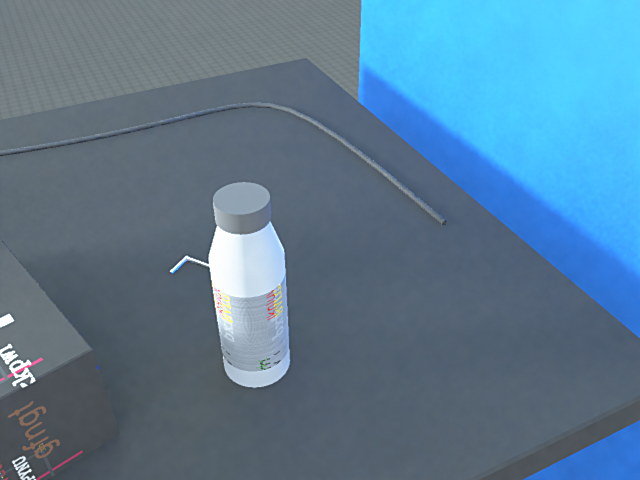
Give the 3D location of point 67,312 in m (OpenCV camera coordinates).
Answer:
(-0.177, 0.051, 0.465)

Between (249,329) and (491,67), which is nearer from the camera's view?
(249,329)

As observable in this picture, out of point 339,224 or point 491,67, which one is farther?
point 491,67

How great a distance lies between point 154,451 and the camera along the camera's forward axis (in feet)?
1.234

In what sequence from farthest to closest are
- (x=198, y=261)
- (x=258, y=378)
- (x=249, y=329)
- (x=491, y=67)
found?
(x=491, y=67)
(x=198, y=261)
(x=258, y=378)
(x=249, y=329)

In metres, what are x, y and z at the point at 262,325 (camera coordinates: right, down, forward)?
(-0.033, 0.049, 0.380)

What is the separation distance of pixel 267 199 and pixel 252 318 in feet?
0.236

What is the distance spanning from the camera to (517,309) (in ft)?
1.524

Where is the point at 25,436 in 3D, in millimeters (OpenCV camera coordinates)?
(-150, 100, 337)

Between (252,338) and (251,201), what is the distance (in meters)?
0.086

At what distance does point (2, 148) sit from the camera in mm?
643

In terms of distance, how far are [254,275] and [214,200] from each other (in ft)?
0.150

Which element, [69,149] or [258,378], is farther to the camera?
[69,149]

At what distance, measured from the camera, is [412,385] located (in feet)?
1.353

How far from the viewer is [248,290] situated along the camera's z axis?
1.186 feet

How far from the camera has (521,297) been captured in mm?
474

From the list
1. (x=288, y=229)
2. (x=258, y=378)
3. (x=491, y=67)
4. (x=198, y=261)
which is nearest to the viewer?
(x=258, y=378)

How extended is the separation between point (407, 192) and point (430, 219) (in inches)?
1.48

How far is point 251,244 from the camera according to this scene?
1.149 feet

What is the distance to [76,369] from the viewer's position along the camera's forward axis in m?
0.339

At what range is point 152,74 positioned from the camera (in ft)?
8.619

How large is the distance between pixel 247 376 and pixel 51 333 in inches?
4.64

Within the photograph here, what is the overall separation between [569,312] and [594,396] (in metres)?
0.073
